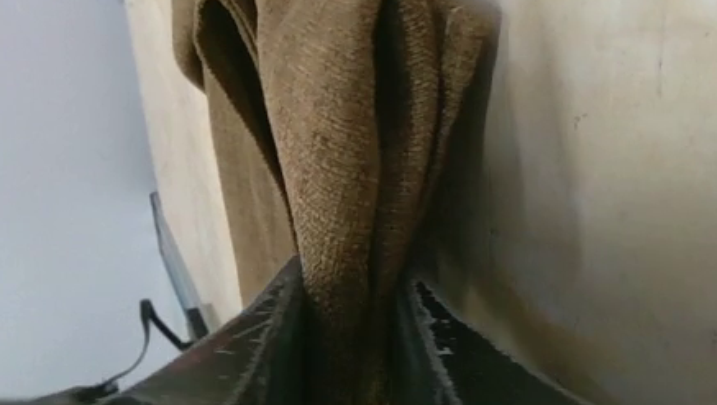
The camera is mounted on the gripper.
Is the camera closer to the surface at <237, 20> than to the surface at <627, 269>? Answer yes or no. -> No.
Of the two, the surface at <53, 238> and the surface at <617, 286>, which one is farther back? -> The surface at <53, 238>.
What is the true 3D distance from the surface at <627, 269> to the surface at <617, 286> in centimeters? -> 0.4 centimetres.
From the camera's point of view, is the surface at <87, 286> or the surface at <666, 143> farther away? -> The surface at <87, 286>.
